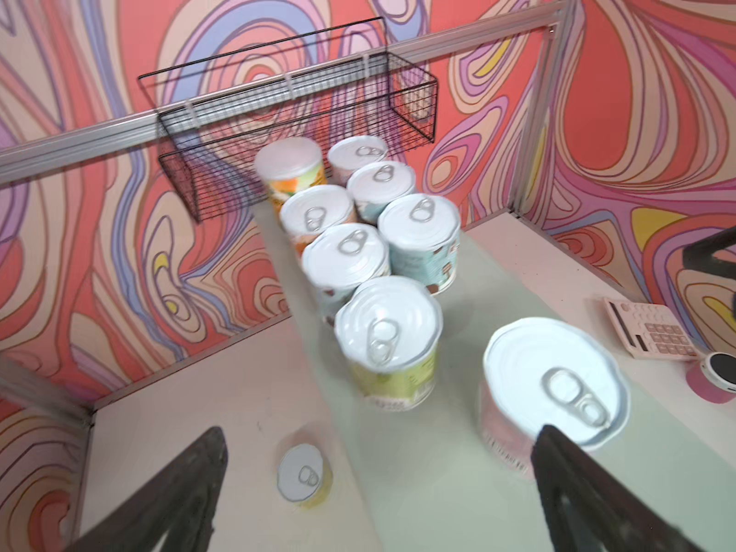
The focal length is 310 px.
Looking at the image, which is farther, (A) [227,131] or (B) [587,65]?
(B) [587,65]

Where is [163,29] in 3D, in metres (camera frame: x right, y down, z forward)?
(-0.278, -0.314, 0.425)

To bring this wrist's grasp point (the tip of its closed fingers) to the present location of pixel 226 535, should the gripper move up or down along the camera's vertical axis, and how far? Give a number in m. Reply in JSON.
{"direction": "down", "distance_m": 0.333}

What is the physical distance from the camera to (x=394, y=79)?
587 mm

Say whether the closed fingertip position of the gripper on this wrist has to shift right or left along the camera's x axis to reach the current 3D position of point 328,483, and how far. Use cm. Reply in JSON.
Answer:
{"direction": "left", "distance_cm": 6.5}

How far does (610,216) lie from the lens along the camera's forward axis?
2.294 feet

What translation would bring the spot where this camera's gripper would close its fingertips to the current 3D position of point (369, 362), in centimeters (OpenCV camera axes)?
(-0.1, 0.3, 10.7)

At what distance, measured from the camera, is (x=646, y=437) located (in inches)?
8.02

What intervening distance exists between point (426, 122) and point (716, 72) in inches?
18.36

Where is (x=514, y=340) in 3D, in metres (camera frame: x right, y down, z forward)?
(0.094, 0.038, 0.195)

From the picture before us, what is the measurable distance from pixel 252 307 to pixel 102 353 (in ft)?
0.97

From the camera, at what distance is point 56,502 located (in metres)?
0.59

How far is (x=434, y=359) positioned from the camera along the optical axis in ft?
0.71

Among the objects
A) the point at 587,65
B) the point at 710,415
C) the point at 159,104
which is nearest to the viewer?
the point at 159,104

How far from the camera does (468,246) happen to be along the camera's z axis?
342 millimetres

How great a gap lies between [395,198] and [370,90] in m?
0.37

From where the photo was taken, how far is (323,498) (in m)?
0.51

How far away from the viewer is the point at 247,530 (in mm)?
502

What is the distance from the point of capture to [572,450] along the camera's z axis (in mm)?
79

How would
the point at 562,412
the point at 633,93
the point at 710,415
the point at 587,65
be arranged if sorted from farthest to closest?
the point at 587,65
the point at 633,93
the point at 710,415
the point at 562,412

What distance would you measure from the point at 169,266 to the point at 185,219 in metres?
0.10

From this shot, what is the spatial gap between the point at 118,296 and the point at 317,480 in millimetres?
489

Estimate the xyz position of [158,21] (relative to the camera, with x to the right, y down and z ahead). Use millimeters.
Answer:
(-280, -319, 418)

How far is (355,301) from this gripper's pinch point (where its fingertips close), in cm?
14.4

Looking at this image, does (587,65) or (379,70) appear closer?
(379,70)

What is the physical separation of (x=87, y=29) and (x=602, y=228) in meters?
1.00

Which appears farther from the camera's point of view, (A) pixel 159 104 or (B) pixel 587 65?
(B) pixel 587 65
